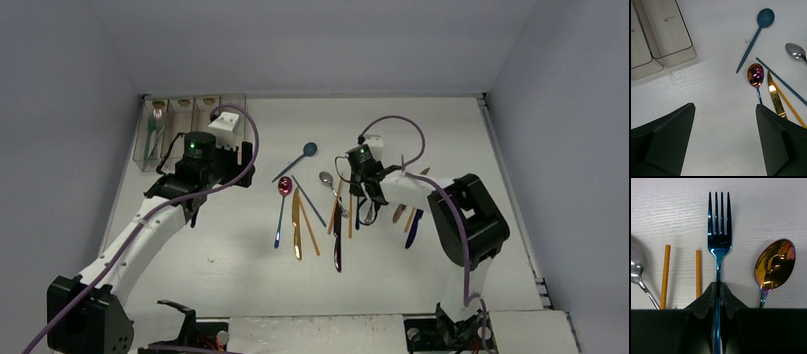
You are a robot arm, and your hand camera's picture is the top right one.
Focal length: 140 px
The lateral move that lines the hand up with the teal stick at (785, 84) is 133 millimetres right.
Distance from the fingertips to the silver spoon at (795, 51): 269 millimetres.
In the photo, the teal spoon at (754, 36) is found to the right of the gripper.
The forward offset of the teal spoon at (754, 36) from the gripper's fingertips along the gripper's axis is 236 millimetres.
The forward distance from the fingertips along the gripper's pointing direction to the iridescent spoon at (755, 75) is 141 millimetres.
